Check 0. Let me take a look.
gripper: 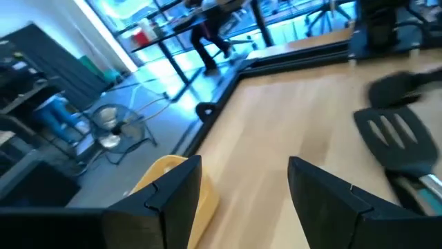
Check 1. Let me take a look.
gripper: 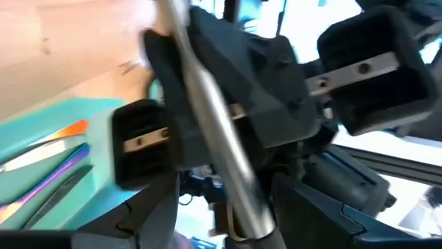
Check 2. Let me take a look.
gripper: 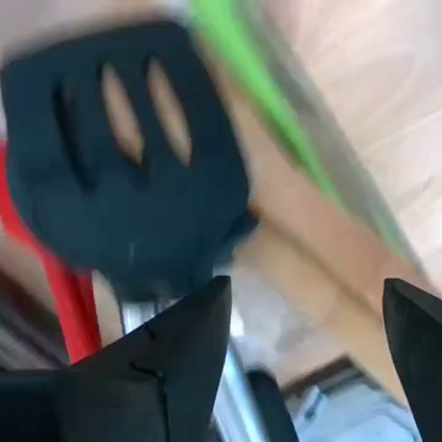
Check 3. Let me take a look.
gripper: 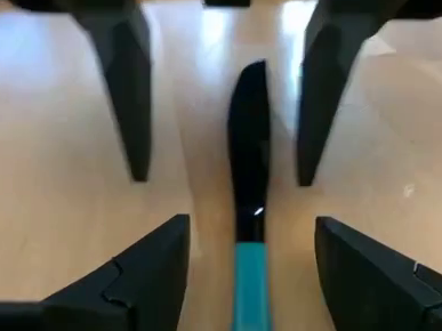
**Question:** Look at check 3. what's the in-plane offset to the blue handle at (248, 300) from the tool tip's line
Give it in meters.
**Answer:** Left by 0.002 meters / down by 0.009 meters.

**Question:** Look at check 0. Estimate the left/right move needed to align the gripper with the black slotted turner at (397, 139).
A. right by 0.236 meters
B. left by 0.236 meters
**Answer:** A. right by 0.236 meters

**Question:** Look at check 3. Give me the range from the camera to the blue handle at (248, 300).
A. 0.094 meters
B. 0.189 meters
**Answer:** A. 0.094 meters

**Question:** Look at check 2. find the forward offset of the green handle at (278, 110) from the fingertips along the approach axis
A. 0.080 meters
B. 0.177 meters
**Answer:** A. 0.080 meters

